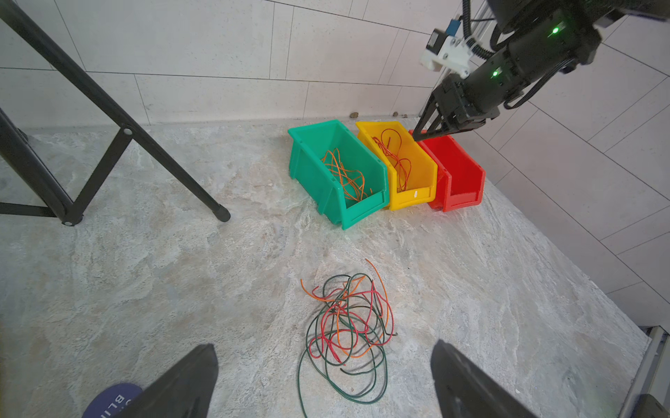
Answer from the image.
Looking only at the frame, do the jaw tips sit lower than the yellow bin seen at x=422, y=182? Yes.
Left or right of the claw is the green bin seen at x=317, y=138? Left.
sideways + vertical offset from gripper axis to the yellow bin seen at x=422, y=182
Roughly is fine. 20 cm right, then 6 cm down.
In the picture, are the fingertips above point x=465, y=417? Yes.
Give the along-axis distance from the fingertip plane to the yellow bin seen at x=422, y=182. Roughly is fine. 40 cm.
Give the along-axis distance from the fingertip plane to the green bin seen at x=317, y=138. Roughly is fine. 40 cm.
